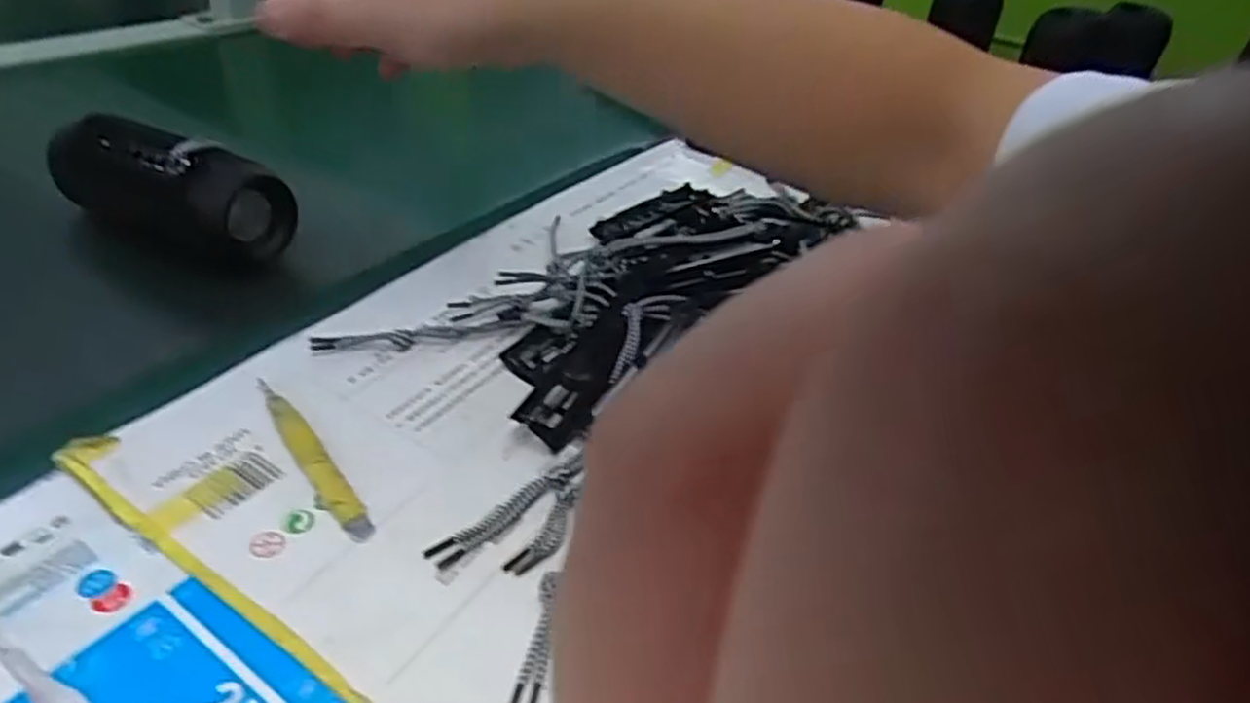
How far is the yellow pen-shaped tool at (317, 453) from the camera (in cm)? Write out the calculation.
Edges: (260, 380), (366, 540)
Real span across the line of sight ≈ 8.8 cm
Span in the image = √((366 - 260)² + (540 - 380)²) = 192 px
Focal length ≈ 780 px
Distance = focal length × real span / span in the image = 780 × 8.8 / 192 = 35.8 cm
